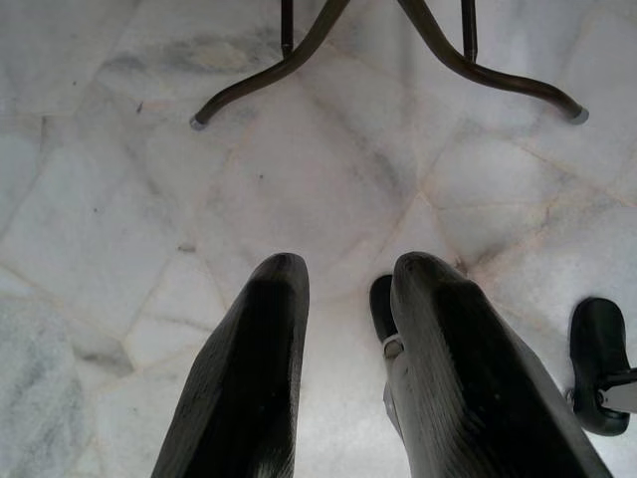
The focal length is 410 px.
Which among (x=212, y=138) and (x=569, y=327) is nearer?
(x=569, y=327)

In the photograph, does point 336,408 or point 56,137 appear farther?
point 56,137

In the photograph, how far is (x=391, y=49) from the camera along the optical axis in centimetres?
71.1

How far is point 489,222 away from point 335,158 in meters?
0.28

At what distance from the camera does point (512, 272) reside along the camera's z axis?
647 millimetres

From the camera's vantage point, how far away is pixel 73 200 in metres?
0.78

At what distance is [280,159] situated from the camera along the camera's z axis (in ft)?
2.36

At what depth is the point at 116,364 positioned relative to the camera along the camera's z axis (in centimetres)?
72.4

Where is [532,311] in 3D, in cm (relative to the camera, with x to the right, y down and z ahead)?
(33.4, 11.5, 63.7)

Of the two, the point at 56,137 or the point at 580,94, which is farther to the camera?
the point at 56,137

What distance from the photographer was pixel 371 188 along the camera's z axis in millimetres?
692

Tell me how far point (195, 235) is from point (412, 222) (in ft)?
1.25

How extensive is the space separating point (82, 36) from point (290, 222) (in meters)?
0.61

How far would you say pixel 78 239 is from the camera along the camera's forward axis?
0.76 m

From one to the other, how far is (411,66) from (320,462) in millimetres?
682

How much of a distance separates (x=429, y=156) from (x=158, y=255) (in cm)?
50.8

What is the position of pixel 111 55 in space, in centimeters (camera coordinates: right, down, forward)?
(-42.6, -37.3, 82.1)

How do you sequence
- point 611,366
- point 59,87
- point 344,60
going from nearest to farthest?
1. point 611,366
2. point 344,60
3. point 59,87

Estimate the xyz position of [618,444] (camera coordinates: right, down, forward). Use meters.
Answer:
(0.444, 0.307, 0.603)

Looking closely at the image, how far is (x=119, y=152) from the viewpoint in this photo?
773mm

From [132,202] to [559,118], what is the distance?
0.76m

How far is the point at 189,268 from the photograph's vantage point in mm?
722

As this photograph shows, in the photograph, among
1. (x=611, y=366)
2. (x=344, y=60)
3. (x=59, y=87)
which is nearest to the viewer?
(x=611, y=366)
